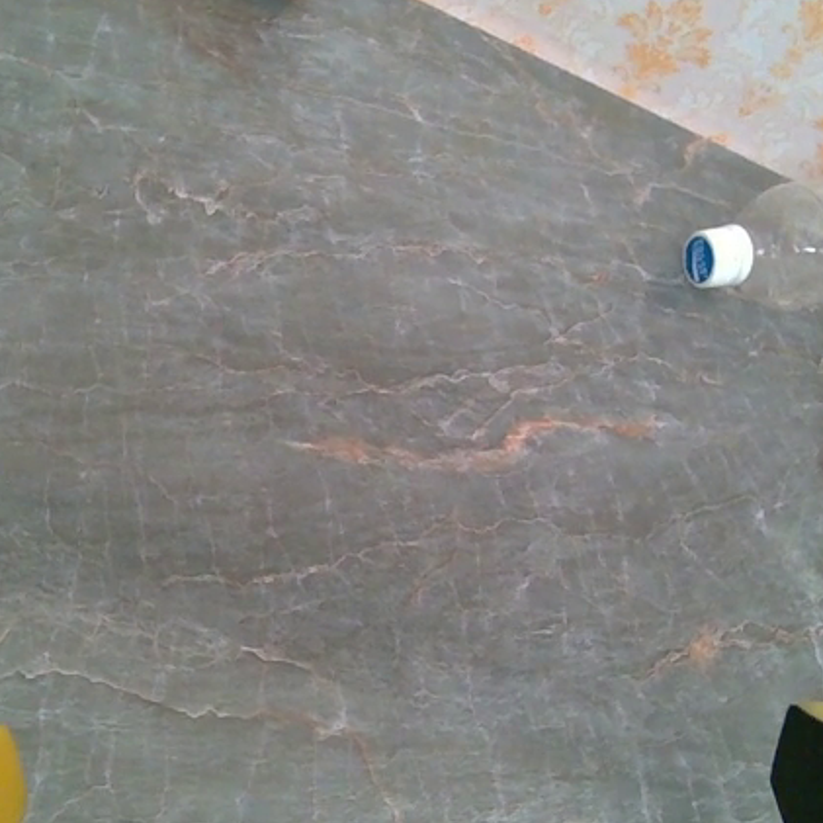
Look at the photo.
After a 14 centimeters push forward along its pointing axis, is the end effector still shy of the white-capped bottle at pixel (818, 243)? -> Yes.
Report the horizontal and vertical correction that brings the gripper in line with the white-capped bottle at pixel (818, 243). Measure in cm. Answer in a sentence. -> Move the gripper 21.2 centimeters to the right and 0.3 centimeters up.
